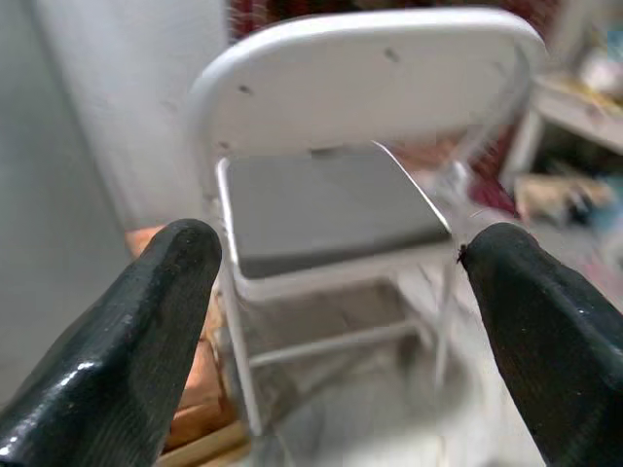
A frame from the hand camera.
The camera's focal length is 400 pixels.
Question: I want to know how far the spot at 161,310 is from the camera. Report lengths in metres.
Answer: Approximately 0.068m

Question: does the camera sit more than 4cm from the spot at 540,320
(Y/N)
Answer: Y

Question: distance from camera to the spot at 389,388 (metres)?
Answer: Approximately 0.879m

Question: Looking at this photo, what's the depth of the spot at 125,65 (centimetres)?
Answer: Approximately 83.0cm

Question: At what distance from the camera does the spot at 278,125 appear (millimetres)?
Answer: Approximately 441mm

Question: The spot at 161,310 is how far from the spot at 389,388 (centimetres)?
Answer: Approximately 90.7cm

